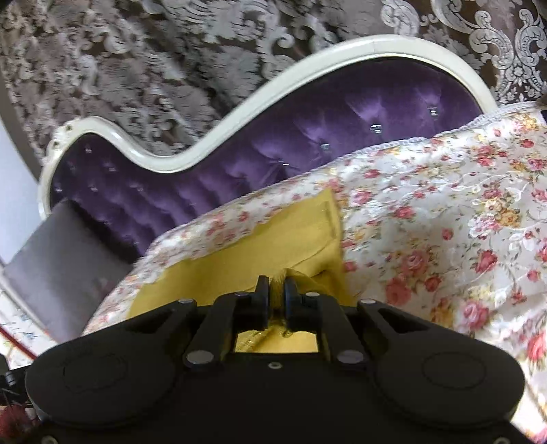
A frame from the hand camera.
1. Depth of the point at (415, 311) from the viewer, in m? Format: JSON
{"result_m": 0.171}
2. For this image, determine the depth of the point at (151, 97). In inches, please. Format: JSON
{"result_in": 21.1}
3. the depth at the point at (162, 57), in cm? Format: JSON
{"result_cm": 40.6}
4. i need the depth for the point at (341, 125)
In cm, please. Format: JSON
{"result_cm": 37.8}
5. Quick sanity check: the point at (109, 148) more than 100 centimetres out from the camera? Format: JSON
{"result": false}
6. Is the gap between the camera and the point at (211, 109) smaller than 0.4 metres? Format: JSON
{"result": false}
